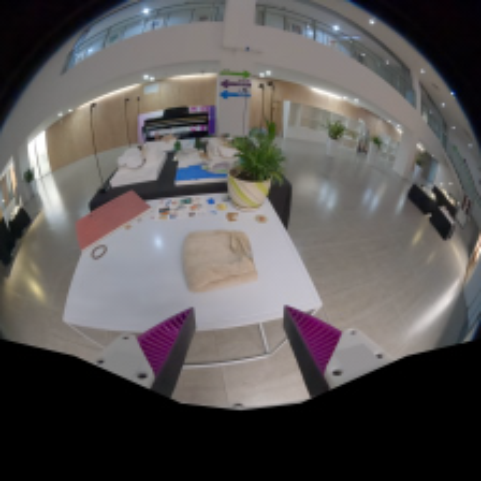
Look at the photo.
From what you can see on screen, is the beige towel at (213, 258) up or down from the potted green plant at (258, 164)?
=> Down
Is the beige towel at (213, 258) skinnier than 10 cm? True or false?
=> False
